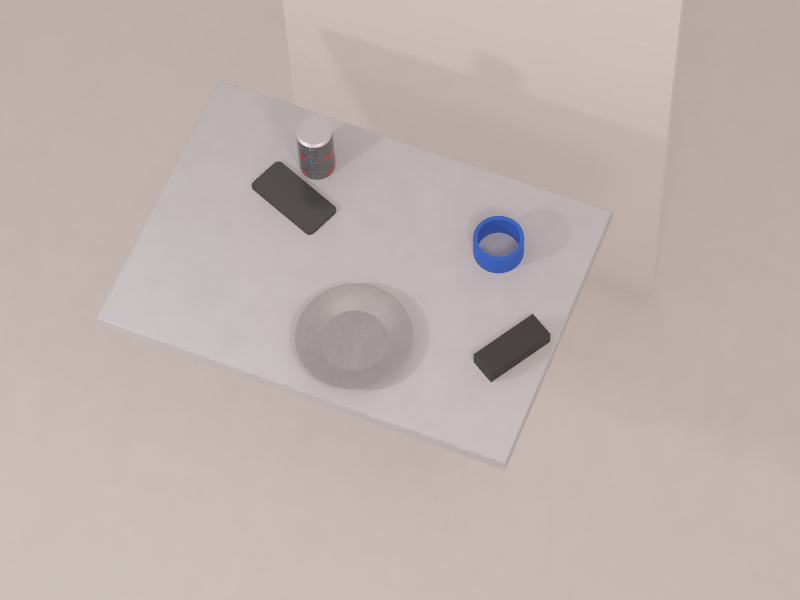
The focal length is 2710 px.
**Taking depth into account, what's the distance between the block near [511, 348] and the can near [315, 148]? A rough figure will do. Reply in plain English.**
Estimated: 0.5 meters.

**I'd like the distance from the camera to the block near [511, 348]. A rough figure will do. Reply in plain English.**
Its depth is about 4.7 meters.

**Camera-wise, pixel [386, 362] or pixel [285, 572], which is closer? Reply in plain English.**
That's pixel [386, 362].

**Distance, the phone near [294, 198] to pixel [329, 299]? A rough figure will do. Reply in plain English.**
About 0.2 meters apart.

**Depth estimate for the can near [315, 148], please. A rough figure will do. Reply in plain English.**
That's 4.8 meters.

**Compute the depth of the phone near [294, 198] in camera coordinates. A rough figure will do. Reply in plain English.**
Its depth is about 4.9 meters.

**What's the 3D distance pixel [441, 504] to pixel [386, 362]? A rough figure will do. Reply in plain English.**
The distance is about 0.9 meters.

